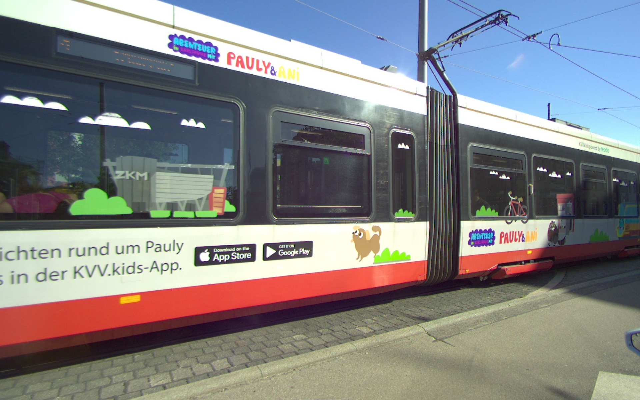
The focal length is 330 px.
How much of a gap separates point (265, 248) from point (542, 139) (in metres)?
6.46

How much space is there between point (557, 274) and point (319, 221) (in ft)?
19.8

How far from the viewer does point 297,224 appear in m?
3.78

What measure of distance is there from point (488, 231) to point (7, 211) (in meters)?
6.27

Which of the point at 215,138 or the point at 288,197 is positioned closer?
the point at 288,197

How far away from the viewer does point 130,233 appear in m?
2.86

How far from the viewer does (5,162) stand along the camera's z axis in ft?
7.99

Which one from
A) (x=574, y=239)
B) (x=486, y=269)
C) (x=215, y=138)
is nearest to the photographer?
(x=215, y=138)

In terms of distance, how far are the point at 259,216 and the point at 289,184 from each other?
47cm

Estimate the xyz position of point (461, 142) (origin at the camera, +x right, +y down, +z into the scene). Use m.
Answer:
(2.33, -0.96, 5.51)

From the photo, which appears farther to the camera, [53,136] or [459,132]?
[459,132]

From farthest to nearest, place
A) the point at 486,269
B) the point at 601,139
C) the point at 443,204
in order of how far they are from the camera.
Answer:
the point at 601,139, the point at 486,269, the point at 443,204

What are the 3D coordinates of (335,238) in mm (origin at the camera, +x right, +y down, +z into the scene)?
(163, 430, 4032)

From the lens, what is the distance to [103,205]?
2.75m

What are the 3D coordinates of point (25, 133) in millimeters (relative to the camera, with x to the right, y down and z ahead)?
(-2230, -500, 2465)

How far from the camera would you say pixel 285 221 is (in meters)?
3.66

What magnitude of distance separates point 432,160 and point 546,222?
140 inches

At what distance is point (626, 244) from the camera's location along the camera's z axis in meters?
9.33

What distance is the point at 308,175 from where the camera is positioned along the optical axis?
6.25 metres

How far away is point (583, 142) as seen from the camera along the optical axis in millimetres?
7978

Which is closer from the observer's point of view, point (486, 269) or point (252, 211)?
point (252, 211)

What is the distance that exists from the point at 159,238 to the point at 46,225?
81 centimetres

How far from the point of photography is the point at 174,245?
3.07 m
